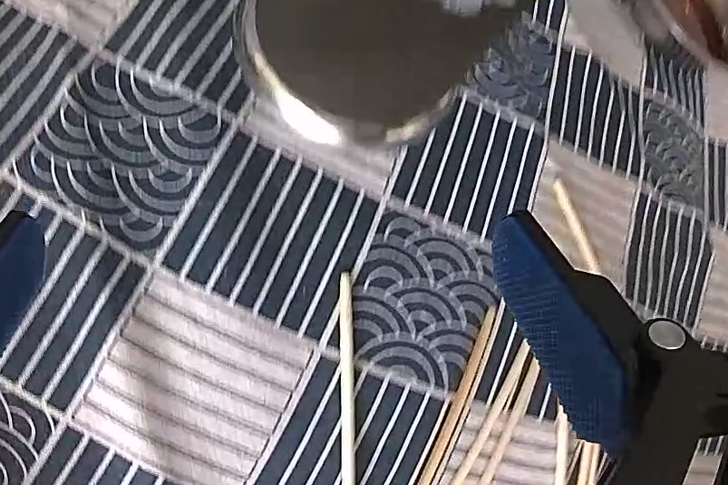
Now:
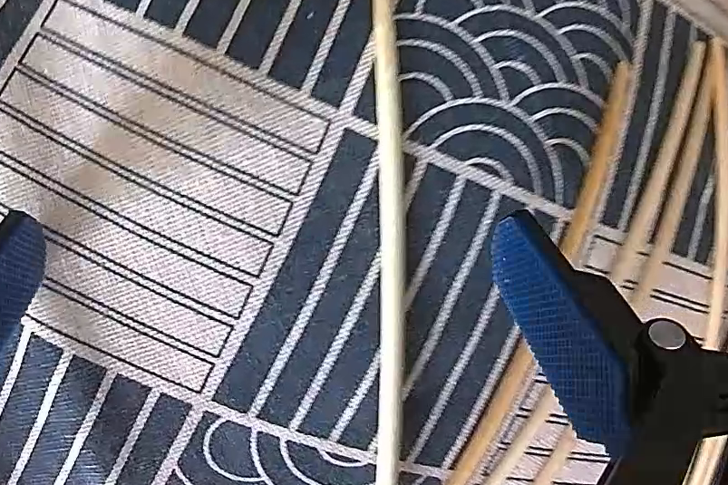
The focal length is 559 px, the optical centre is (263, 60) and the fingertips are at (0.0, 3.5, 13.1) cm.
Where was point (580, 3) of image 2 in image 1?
[465, 276]
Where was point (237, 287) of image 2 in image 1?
[260, 438]
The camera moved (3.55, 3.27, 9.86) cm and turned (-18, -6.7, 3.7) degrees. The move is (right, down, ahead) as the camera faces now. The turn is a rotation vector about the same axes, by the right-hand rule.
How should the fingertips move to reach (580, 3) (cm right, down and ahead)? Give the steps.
Same point in image 1: (465, 276)
Lens distortion: too large to triangulate
Estimated depth ≈ 13.6 cm
Right of the camera ≈ 8.8 cm
Down from the camera ≈ -1.6 cm
Offset = (right, down, depth) - fingertips = (8.8, -1.6, 13.6) - (0.0, 3.5, 13.1) = (8.8, -5.1, 0.5) cm
Between the fingers? no
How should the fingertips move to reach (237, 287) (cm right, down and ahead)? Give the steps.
Same point in image 1: (260, 438)
Lens distortion: large, but it mostly cancels out here
Without the rotation = (260, 438) rotated by (18, 6.7, -3.7) degrees = (338, 220)
Parallax in x = 338 - 237 = 101 px
Pixels from centre = 338 - 263 = 75 px
Depth = (focal length × move right - pixels from centre × move ahead) / parallax = (559 × 3.55 - 75 × 9.86) / 101 = (1984.45 - 739.5) / 101 = 1244.95 / 101 = 12.3 cm
Right of the camera ≈ -0.6 cm
Down from the camera ≈ 5.3 cm
Offset = (right, down, depth) - fingertips = (-0.6, 5.3, 12.3) - (0.0, 3.5, 13.1) = (-0.6, 1.8, -0.8) cm
Between the fingers? maybe
